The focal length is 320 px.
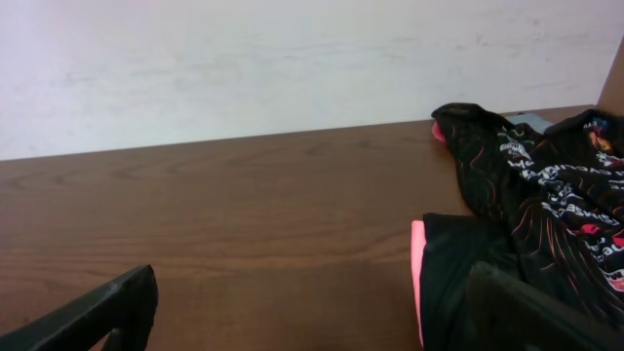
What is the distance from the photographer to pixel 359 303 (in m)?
0.283

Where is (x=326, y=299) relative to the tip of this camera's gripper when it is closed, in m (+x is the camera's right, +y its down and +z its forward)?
(0.016, 0.080, 0.195)

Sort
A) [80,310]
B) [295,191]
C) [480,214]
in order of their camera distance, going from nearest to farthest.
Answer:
[80,310], [480,214], [295,191]

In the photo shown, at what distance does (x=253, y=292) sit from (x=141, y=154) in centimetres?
42.2

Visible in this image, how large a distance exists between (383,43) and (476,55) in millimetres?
164

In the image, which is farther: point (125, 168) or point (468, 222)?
point (125, 168)

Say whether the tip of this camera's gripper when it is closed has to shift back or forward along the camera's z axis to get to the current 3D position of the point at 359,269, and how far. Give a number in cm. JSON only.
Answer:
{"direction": "forward", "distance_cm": 22.2}

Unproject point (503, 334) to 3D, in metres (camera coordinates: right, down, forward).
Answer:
(0.047, 0.039, 0.076)

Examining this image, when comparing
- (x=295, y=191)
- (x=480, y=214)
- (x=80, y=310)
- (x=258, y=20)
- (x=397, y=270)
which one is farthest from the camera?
(x=258, y=20)

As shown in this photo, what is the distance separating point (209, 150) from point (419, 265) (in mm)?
426

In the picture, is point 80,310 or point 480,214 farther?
point 480,214

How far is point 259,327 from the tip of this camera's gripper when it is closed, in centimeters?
20.7

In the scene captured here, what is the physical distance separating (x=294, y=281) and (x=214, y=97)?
1.293 ft

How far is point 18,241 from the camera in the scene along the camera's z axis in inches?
15.96

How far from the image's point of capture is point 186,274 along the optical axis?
333 mm

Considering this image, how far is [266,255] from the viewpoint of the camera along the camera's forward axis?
13.55 inches

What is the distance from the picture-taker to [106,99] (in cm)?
57.7

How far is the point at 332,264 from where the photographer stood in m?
0.326

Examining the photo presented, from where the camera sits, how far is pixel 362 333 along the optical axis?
0.849 ft

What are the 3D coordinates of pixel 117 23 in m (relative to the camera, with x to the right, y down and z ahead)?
(-0.314, -0.246, 0.513)

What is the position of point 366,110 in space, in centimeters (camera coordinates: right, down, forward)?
(10.7, -11.9, 59.3)

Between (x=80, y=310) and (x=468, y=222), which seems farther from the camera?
(x=468, y=222)

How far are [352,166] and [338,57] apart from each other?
197 millimetres

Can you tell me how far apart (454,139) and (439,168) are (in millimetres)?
51

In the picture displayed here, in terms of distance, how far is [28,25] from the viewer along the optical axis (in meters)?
0.515

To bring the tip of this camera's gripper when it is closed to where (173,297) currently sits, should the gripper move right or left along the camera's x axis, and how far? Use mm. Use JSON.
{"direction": "left", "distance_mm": 133}

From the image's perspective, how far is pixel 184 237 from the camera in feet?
1.254
